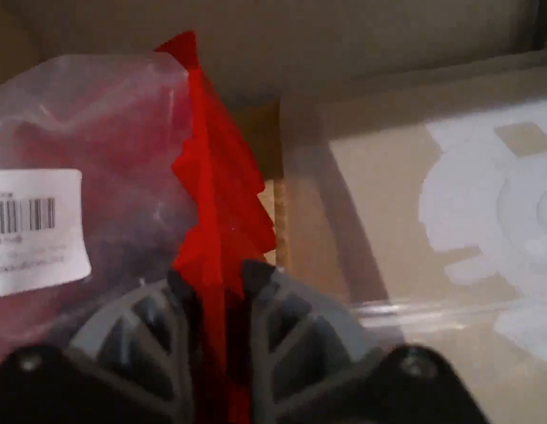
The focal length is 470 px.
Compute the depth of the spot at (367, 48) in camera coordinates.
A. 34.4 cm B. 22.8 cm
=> A.
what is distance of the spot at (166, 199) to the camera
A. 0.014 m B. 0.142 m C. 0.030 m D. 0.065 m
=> B.
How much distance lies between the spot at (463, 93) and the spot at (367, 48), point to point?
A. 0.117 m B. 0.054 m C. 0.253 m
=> A.
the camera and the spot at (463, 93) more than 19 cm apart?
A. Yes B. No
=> A.
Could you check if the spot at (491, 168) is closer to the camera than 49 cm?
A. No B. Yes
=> B.
